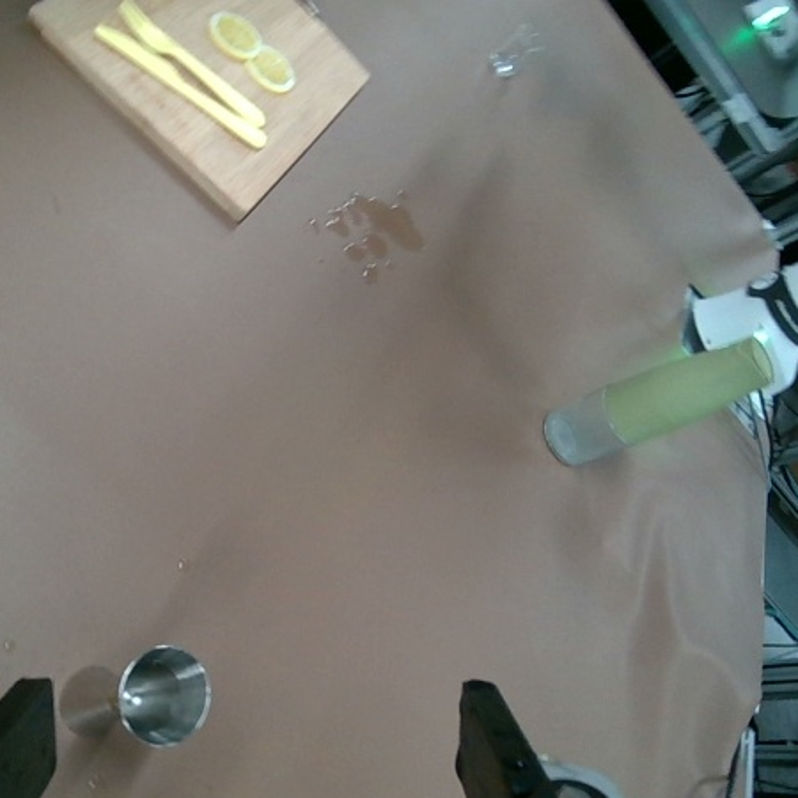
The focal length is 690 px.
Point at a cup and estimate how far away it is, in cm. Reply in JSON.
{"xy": [646, 406], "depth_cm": 70.8}
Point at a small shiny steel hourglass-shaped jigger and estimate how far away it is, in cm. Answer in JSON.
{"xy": [162, 696], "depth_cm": 43.5}
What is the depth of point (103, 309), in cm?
52.7
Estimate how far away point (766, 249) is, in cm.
155.5
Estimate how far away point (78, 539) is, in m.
0.459
